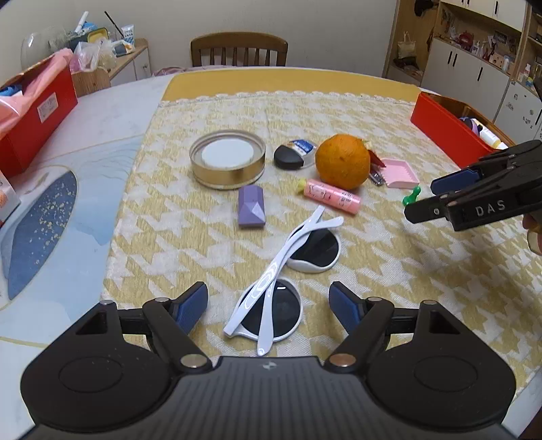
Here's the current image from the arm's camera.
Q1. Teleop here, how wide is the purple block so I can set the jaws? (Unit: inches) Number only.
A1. 0.8

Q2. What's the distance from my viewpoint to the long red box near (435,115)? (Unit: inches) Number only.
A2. 12.9

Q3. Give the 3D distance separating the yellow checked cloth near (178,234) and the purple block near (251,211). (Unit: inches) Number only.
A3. 2.5

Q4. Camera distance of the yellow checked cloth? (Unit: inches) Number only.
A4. 7.9

